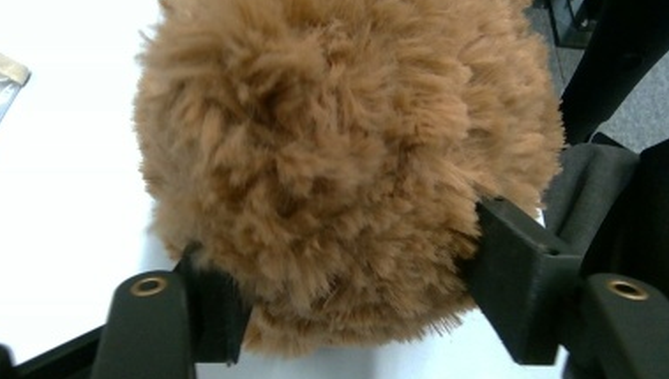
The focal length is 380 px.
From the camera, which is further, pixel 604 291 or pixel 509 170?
pixel 509 170

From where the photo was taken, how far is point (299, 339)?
91 millimetres

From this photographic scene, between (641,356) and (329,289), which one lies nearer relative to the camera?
(641,356)

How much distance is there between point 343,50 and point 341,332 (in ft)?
0.204

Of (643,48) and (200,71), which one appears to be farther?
(643,48)

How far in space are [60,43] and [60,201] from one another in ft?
0.334

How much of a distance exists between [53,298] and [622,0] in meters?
0.443

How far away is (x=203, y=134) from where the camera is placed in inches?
2.64

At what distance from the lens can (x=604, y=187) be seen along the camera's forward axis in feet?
1.023

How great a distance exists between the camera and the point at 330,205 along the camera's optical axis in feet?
0.234

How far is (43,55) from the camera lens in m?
0.212

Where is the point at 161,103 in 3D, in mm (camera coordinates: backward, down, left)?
(-71, -16, 32)

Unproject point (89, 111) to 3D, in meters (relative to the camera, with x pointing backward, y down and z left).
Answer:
(-0.200, -0.041, 0.131)

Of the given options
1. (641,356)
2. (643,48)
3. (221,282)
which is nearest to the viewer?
(641,356)

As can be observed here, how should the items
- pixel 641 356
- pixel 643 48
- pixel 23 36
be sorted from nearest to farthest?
pixel 641 356
pixel 23 36
pixel 643 48

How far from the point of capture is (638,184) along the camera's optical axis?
0.295 meters

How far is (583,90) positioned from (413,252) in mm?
437

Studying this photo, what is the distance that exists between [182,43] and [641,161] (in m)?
0.371

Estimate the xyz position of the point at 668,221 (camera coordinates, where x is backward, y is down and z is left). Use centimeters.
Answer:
(-25.2, 2.1, -21.8)

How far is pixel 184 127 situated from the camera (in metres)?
0.069

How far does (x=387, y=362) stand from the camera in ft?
0.525

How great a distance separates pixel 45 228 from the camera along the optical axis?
17.4 cm

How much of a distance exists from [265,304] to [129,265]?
0.116m
